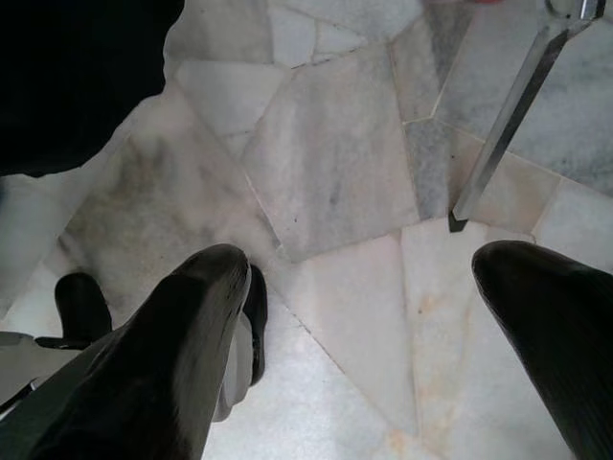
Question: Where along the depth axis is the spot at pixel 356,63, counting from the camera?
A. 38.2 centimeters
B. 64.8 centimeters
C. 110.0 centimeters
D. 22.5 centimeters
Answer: B. 64.8 centimeters

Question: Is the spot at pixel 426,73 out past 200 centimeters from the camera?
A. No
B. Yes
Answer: A. No

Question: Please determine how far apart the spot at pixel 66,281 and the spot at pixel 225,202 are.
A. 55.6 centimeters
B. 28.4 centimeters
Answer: B. 28.4 centimeters

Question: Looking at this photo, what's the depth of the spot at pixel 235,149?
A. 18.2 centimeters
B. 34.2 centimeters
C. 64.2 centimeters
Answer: C. 64.2 centimeters

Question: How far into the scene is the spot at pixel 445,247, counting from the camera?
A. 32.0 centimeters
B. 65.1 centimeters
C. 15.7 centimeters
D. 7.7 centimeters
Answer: B. 65.1 centimeters

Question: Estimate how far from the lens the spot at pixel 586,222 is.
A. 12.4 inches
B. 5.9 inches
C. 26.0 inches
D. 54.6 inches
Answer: C. 26.0 inches

